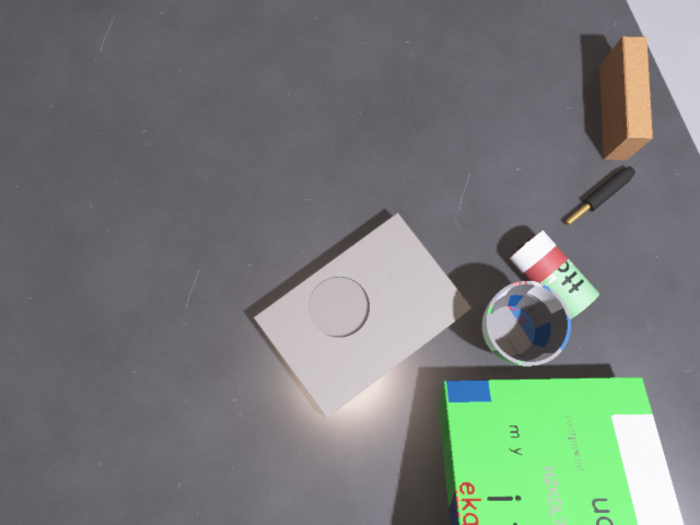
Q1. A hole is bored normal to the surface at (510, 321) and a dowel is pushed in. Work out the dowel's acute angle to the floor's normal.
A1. 0 deg

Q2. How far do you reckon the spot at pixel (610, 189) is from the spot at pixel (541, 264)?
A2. 7.2cm

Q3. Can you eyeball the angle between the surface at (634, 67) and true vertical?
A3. 90 deg

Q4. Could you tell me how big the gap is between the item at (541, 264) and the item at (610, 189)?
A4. 1.9cm

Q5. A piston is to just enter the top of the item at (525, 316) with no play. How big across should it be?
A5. 4.2cm

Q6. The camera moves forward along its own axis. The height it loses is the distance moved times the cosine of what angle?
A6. 11 deg

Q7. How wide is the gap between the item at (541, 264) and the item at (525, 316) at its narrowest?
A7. 0.9cm

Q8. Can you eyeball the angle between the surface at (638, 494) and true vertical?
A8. 64 deg

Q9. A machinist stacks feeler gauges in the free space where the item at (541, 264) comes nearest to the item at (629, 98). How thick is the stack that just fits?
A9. 6.6cm

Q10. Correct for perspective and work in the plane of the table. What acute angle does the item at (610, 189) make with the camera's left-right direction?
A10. 39 deg

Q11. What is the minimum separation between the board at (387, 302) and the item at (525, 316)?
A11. 0.8cm

